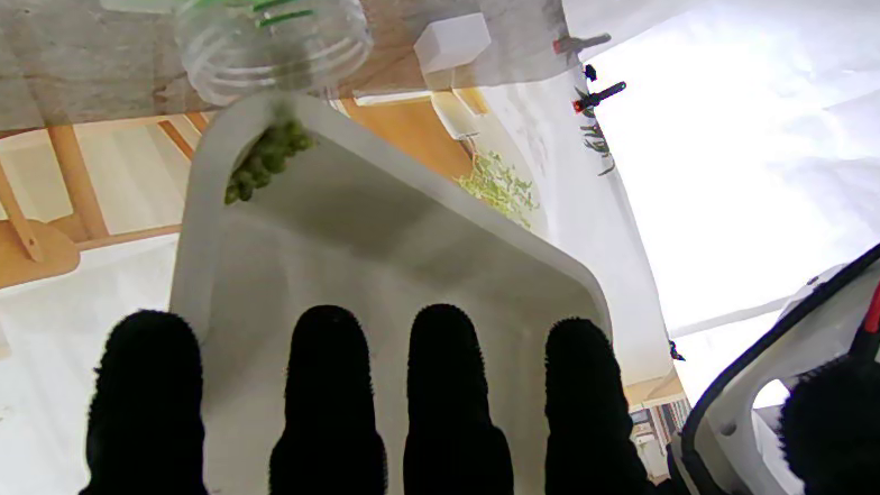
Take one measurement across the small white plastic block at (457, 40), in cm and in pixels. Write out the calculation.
Physical size ≈ 7.6 cm
Edge pixels: (415, 51), (488, 33)
Size in pixels = √((488 − 415)² + (51 − 33)²) = 75 px
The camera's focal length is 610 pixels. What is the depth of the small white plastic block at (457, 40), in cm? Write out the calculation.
Distance = focal length × physical size ÷ size in pixels = 610 × 7.6 ÷ 75 = 61.8 cm
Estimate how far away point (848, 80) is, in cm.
154.9
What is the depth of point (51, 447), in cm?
41.2
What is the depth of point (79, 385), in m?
0.438
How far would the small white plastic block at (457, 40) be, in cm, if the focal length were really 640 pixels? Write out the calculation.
Distance = focal length × physical size ÷ size in pixels = 640 × 7.6 ÷ 75 = 64.9 cm
